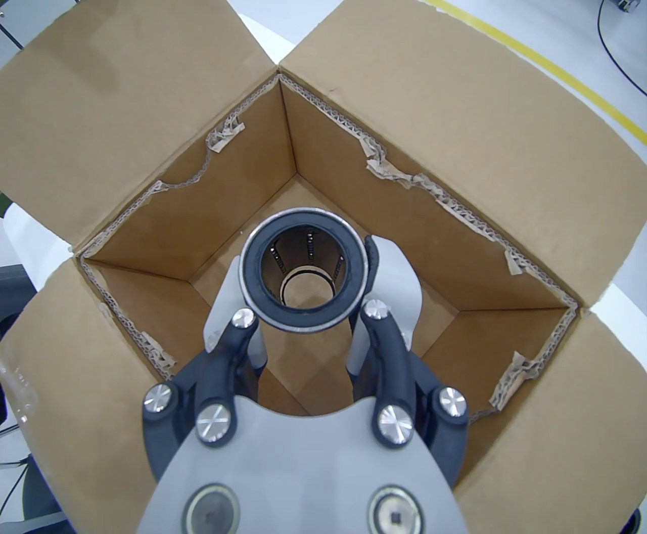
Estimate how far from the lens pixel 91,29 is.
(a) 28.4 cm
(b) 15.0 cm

(b)

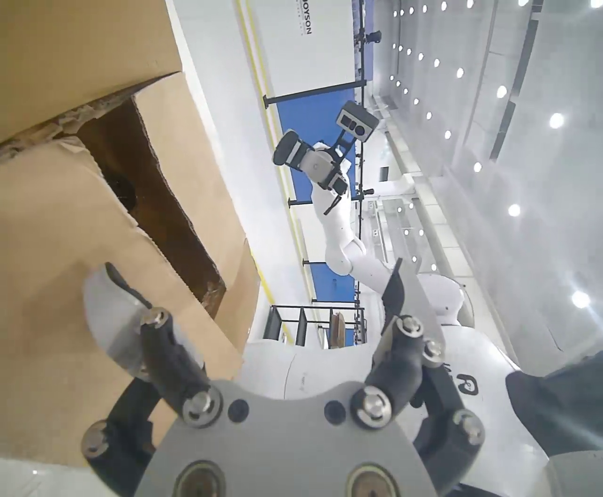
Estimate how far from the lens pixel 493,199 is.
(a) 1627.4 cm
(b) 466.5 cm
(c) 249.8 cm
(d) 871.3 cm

(b)

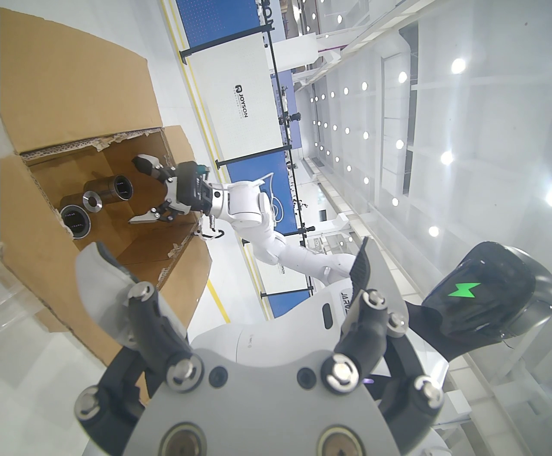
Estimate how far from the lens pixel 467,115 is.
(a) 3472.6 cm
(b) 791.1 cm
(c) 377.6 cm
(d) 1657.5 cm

(c)

